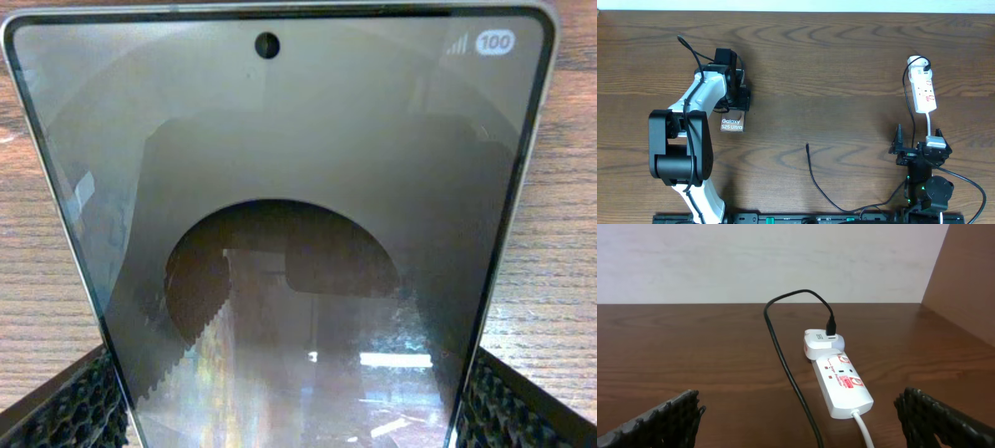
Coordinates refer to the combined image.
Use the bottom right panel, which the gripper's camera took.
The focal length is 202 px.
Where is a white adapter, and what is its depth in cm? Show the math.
Position in the image: (818, 342)
Opposite edges: (804, 344), (844, 344)
Size in pixels = 844 − 804 = 40 px
True size ≈ 6.9 cm
Depth = focal length × true size ÷ size in pixels = 202 × 6.9 ÷ 40 = 34.8 cm
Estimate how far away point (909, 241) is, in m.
0.586
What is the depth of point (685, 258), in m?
0.519
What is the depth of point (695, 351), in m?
0.391
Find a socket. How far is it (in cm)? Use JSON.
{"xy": [842, 382], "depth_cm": 30.4}
